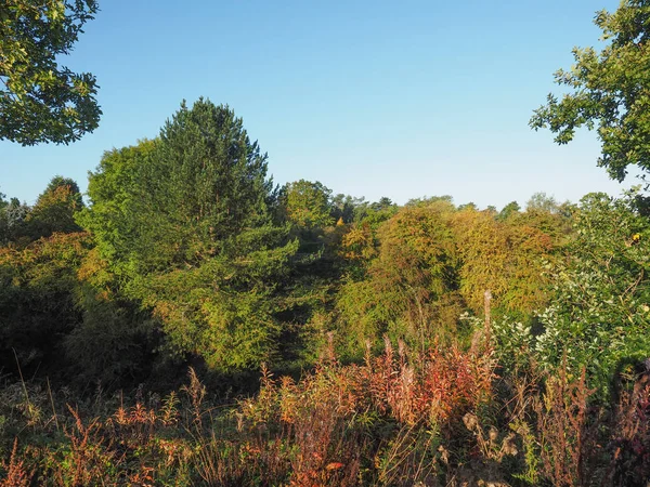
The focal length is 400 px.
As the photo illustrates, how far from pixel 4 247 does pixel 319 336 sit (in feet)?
51.5

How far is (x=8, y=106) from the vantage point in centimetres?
617

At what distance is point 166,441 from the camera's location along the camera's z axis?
10.6 ft

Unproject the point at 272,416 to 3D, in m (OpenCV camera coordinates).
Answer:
(-0.50, 1.64, 3.82)

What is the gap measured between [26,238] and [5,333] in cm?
731

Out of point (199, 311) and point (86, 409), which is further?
point (199, 311)

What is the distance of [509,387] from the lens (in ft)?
12.2

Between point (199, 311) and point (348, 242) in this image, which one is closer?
point (199, 311)

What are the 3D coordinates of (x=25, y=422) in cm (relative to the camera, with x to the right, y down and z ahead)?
(-291, 174, 391)

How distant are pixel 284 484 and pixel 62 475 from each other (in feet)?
5.36

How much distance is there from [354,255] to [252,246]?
17.0ft

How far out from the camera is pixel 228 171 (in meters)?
15.5

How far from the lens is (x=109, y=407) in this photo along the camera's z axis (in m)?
5.73

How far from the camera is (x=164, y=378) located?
15.6m

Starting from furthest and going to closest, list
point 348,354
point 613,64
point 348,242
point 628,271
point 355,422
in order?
point 348,242 > point 348,354 > point 613,64 > point 628,271 > point 355,422

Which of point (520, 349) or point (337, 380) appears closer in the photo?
point (337, 380)

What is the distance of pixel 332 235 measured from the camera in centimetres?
1941

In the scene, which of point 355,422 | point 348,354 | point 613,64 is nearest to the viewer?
point 355,422

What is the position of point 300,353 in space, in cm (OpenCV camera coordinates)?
(-96, 435, 1595)

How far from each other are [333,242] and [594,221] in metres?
14.3

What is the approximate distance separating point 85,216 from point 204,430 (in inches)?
766

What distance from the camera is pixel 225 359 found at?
14727 millimetres

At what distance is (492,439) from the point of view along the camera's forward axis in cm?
270
